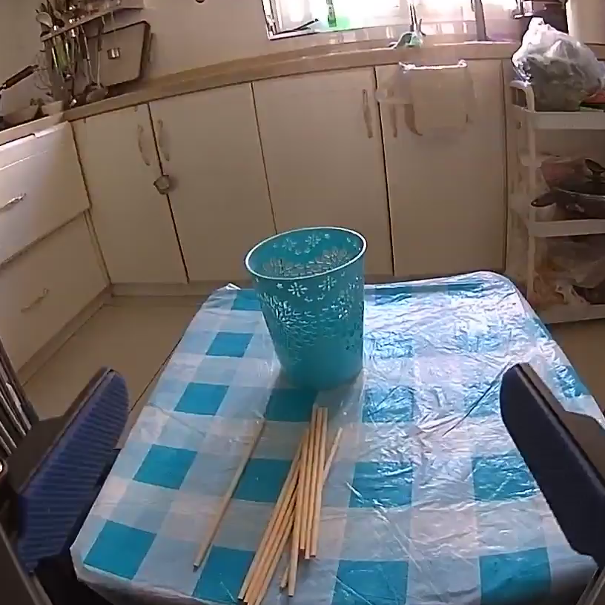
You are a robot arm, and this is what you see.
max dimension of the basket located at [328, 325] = 19.4 cm
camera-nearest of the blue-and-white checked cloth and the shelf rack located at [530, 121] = the blue-and-white checked cloth
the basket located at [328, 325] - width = 11.2 cm
